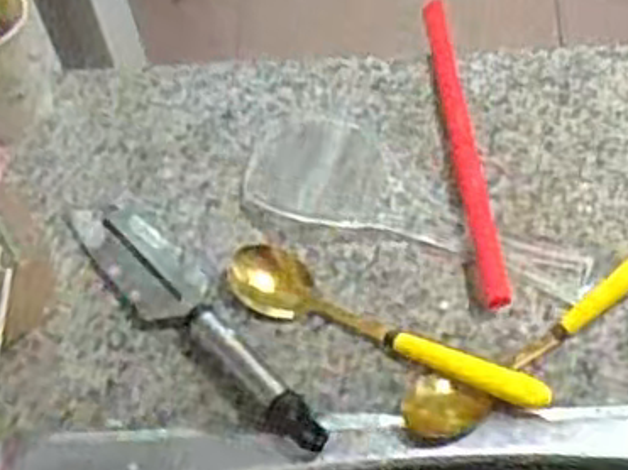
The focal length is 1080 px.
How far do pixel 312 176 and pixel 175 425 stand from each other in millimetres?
155

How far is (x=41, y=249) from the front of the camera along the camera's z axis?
587 mm

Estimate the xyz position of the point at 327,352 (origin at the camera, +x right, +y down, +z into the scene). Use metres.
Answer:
(0.007, 0.060, 0.550)

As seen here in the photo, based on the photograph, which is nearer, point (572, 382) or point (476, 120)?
point (572, 382)

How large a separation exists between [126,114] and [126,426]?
0.188 m

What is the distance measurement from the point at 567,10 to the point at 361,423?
36.59 inches

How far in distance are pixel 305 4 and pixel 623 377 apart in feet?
3.835

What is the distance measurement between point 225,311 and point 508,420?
15.5cm

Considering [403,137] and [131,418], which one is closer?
[131,418]

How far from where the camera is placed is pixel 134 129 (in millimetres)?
625

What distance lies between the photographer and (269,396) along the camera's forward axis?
0.523m

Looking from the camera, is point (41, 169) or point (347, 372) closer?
point (347, 372)

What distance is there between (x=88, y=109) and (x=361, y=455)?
0.263 metres

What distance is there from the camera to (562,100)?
0.610 m

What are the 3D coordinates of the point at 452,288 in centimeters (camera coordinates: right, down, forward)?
(7.2, 2.8, 55.9)

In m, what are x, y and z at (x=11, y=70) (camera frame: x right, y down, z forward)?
(-0.161, -0.088, 0.591)

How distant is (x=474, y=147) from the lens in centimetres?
60.3

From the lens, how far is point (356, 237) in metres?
0.577

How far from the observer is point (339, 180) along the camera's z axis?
23.54 inches

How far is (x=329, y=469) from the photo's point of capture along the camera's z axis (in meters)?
0.521

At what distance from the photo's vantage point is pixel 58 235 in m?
0.591
